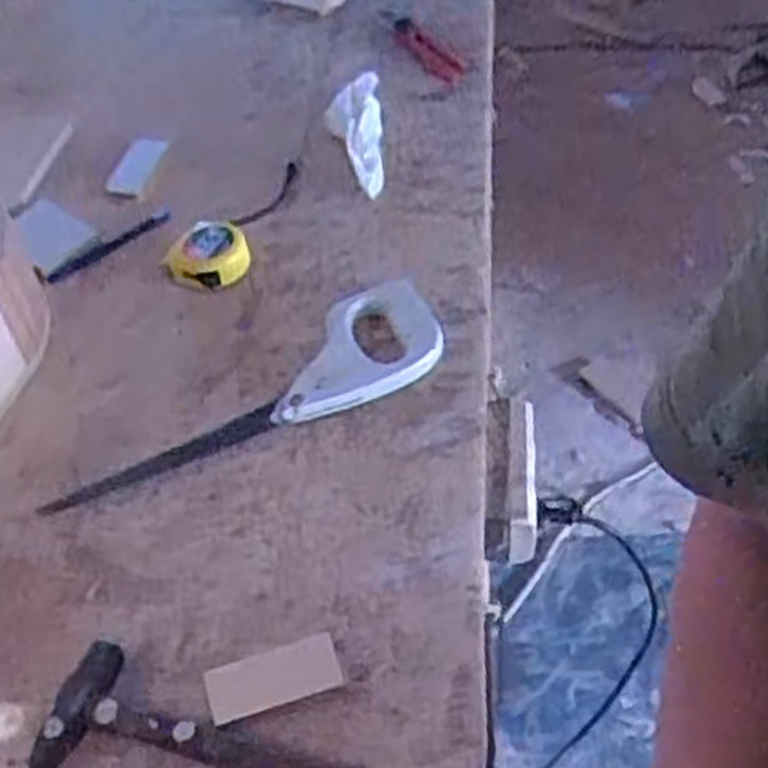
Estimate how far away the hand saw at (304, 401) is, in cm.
85.5
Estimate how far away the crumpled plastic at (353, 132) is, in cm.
105.0
